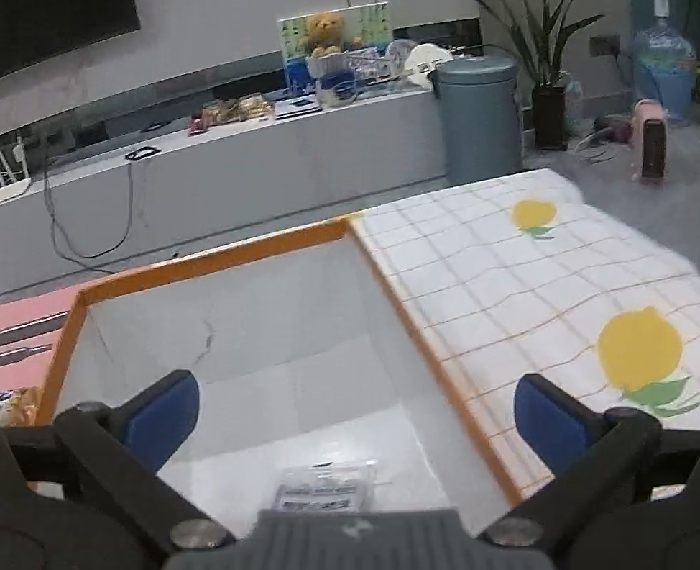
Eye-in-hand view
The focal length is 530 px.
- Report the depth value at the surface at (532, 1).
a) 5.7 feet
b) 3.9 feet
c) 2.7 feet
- a) 5.7 feet
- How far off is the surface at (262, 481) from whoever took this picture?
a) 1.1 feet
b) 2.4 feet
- a) 1.1 feet
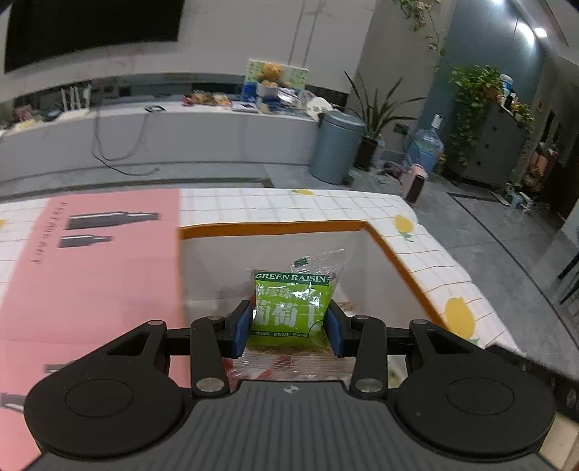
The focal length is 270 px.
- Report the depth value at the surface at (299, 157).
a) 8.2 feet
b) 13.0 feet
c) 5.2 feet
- c) 5.2 feet
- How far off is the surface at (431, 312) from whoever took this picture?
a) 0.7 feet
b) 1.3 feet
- a) 0.7 feet
